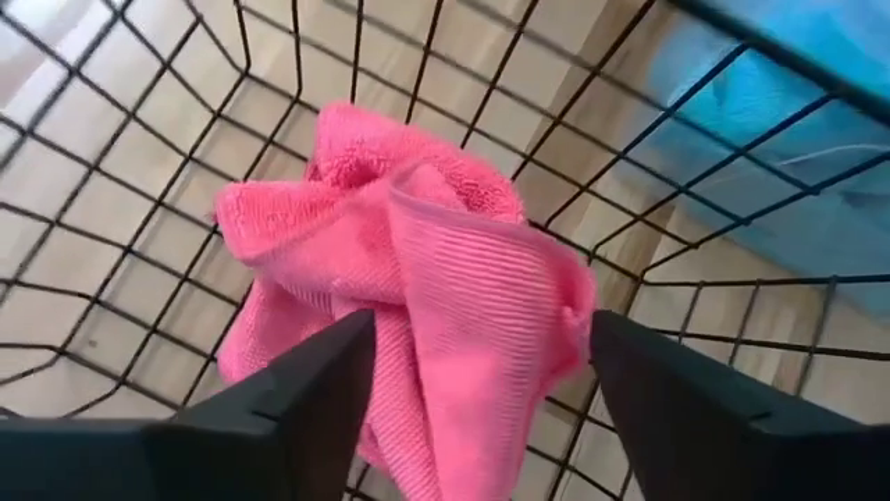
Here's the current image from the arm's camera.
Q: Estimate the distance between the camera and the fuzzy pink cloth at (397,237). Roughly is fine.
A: about 15cm
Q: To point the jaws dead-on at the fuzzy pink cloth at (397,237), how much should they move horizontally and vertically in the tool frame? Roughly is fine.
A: 3cm left and 1cm up
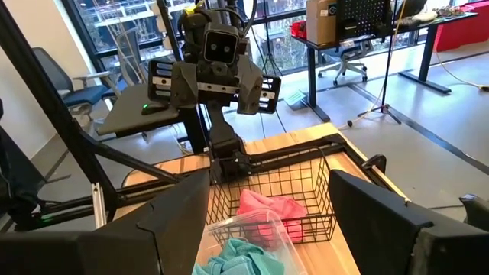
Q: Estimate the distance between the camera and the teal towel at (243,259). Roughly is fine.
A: about 37cm
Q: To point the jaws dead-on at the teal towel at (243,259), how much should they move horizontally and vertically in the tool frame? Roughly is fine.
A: 2cm left and 25cm down
